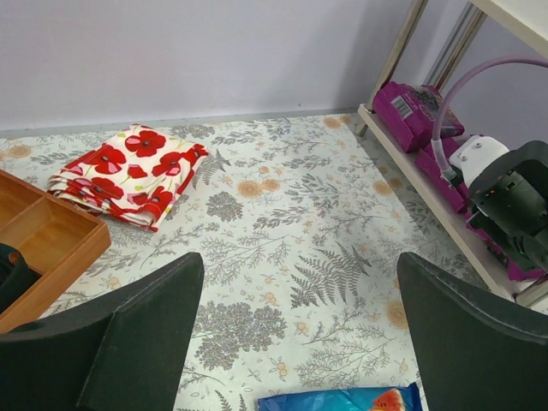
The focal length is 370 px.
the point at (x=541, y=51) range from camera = 41.6 centimeters.
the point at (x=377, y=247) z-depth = 60.5 centimeters.
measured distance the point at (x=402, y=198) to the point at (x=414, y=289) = 61.4 centimeters.
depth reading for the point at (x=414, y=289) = 12.3 centimeters.
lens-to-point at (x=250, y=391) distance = 42.8 centimeters.
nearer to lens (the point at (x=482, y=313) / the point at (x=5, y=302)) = The point at (x=482, y=313).
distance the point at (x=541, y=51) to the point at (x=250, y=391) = 53.5 centimeters.
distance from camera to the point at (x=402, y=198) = 70.0 centimeters.
